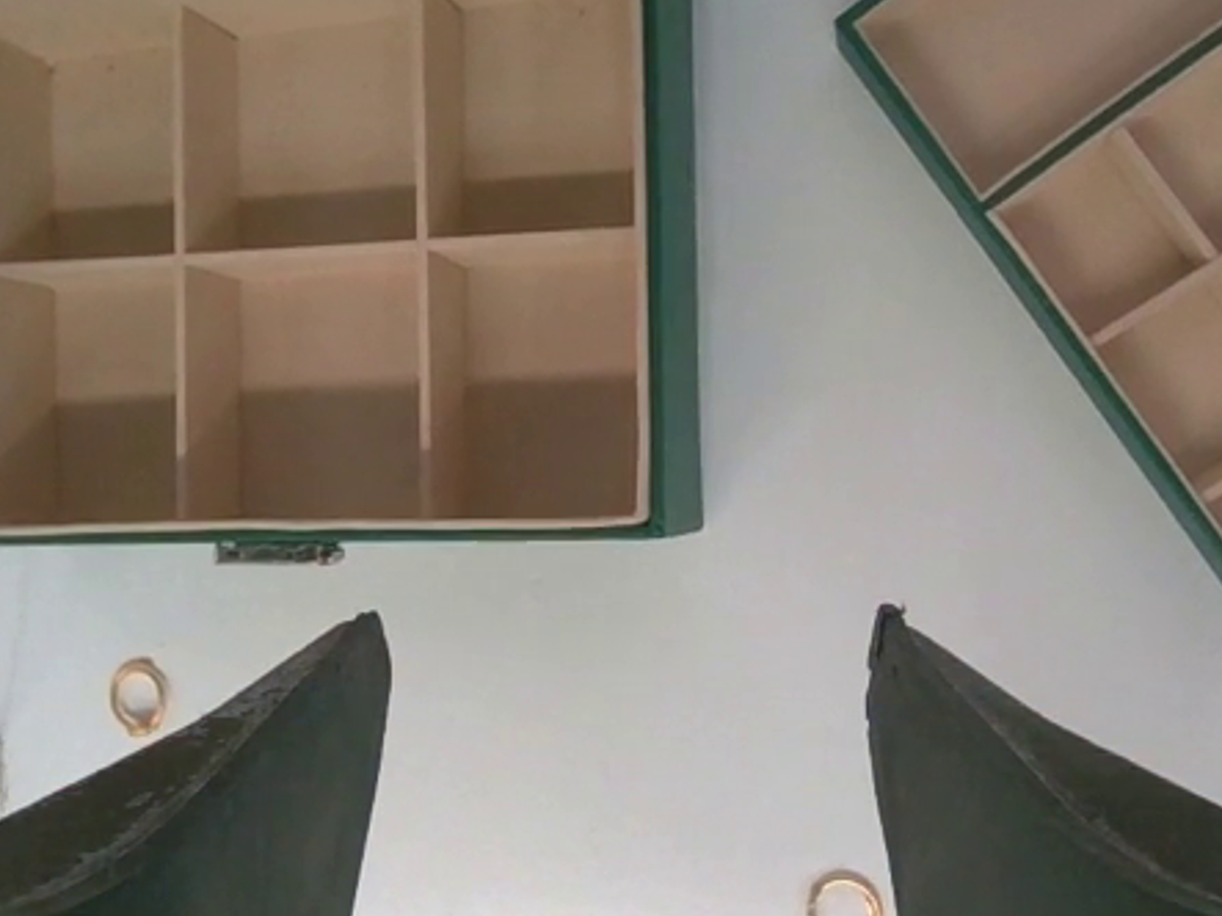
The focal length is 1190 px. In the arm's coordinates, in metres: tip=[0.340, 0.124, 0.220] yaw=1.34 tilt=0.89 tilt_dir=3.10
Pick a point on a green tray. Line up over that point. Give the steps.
Green tray: pixel (1060, 332)
Going straight down, the gripper lands at: (792, 544)
Gap right in the picture: about 0.075 m
Gap up in the picture: about 0.059 m
Picture right, in the arm's axes = (cos(yaw), sin(yaw)) = (cos(1.34), sin(1.34)) = (0.229, 0.973)
Picture up, in the arm's axes = (-sin(yaw), cos(yaw)) = (-0.973, 0.229)
Move = gap right * picture right + gap up * picture up = 0.075 * (0.229, 0.973) + 0.059 * (-0.973, 0.229) = (-0.040, 0.086) m
Target = tip + move = (0.340, 0.124) + (-0.040, 0.086) = (0.300, 0.210) m
Distance to move = sqrt((-0.040)^2 + 0.086^2) = 0.095 m
Lined up before the move (within 0.02 m)? 0.095 >= 0.02, so no
